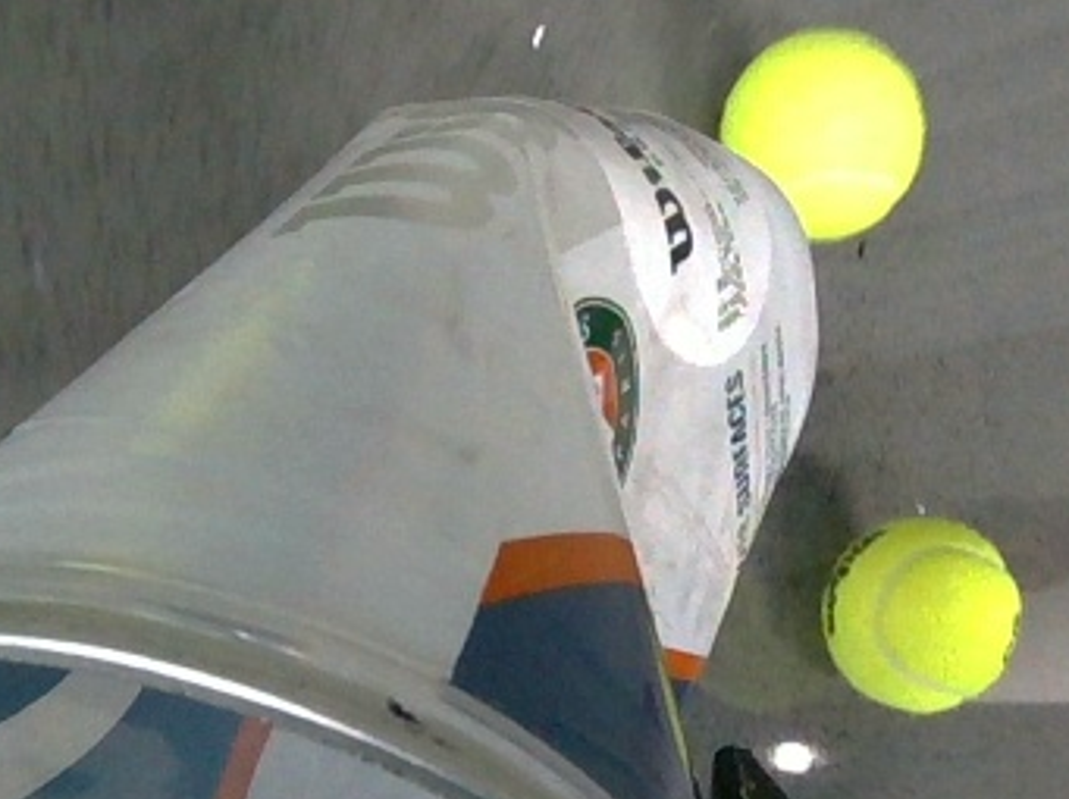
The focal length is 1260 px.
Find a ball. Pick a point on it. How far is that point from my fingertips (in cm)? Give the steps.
Where the fingertips would meet: at (669, 798), depth: about 10.2 cm
Ball: at (822, 111), depth: about 38.4 cm
Ahead = object depth - fingertip depth = 38.4 - 10.2 = 28.2 cm
Right of the fingertips: about 7.2 cm
Down from the fingertips: about -15.2 cm
Straight-line distance = sqrt(ahead^2 + right^2 + down^2) = sqrt(28.2^2 + 7.2^2 + (-15.2)^2) = 32.8 cm
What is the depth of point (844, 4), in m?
0.525
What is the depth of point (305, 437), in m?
0.086
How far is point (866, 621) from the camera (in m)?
0.410
